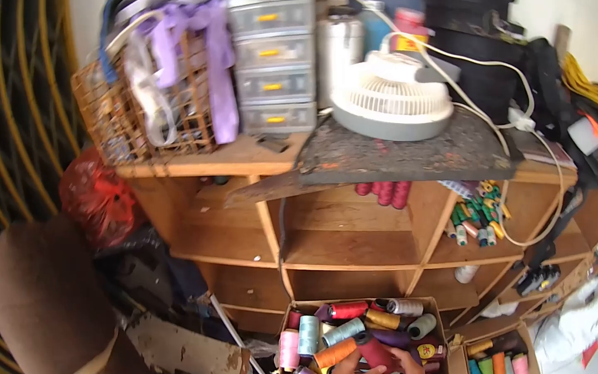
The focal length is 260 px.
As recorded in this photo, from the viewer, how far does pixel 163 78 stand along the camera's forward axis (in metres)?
0.296

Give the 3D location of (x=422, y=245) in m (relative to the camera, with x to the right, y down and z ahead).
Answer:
(0.274, 0.132, 0.515)

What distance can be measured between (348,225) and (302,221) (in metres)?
0.120

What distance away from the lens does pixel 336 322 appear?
621 millimetres

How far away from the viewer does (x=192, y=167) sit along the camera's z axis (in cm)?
42.4

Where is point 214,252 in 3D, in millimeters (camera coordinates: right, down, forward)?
(-223, 166, 623)

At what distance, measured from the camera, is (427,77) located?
0.294 meters

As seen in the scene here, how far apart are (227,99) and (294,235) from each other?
38.1 cm

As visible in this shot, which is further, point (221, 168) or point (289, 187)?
point (221, 168)

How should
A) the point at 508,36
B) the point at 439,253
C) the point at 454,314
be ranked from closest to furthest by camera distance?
the point at 508,36 → the point at 439,253 → the point at 454,314

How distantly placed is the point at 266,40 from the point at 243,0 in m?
0.078

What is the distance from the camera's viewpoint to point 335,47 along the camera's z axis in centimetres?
39.9

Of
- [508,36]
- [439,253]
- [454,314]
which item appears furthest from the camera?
[454,314]

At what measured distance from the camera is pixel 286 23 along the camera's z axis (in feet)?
1.088

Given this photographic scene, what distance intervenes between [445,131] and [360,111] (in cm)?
13.7

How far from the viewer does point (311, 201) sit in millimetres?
722

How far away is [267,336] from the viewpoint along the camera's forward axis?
3.561 feet

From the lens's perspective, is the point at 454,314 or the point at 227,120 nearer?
the point at 227,120

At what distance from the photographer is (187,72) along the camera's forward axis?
320mm

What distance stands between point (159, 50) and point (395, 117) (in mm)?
350

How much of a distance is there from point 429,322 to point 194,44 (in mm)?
816

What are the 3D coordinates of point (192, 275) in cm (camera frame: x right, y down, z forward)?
(-32.9, 26.0, 69.5)
